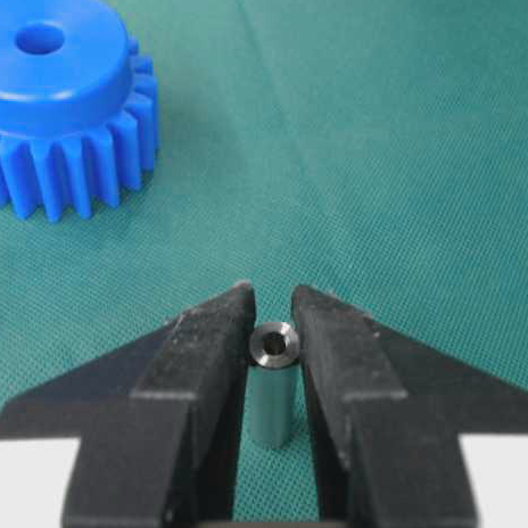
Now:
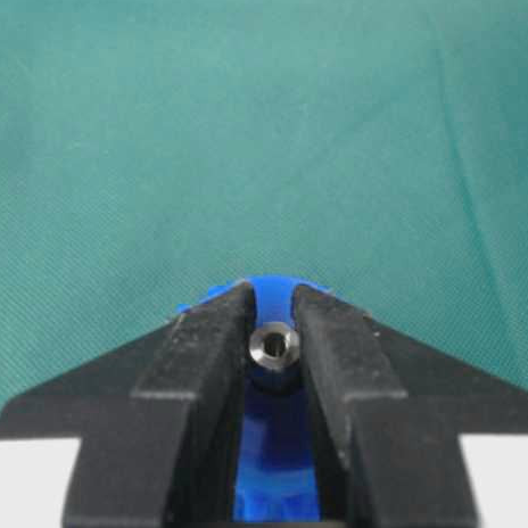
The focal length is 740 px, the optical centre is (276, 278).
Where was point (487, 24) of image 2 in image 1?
out of view
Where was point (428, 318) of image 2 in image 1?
[200, 69]
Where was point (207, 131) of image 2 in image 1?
out of view
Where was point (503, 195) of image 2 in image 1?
out of view
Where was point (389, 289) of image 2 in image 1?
[166, 54]
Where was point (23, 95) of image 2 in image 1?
out of view
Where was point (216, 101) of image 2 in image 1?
out of view
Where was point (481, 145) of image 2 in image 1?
out of view
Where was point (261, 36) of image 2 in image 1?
out of view
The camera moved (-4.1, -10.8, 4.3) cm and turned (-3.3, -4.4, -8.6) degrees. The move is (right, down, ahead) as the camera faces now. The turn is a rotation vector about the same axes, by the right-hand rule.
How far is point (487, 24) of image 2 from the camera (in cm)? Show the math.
In image 1: out of view, so can't triangulate
Estimated depth: about 29.8 cm
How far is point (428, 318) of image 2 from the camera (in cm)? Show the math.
In image 1: (200, 69)
Lens distortion: small
Without the rotation = (200, 69) rotated by (3.3, 4.4, 8.6) degrees = (292, 18)
Shift in y = 18 - 318 = -300 px
Pixels from centre = 18 - 278 = -260 px
Depth = (focal length * move down - pixels from centre * move ahead) / shift = (740 * (-10.8) - (-260) * 4.3) / (-300) = (-7992 - (-1118)) / (-300) = -6874 / (-300) = 22.9 cm
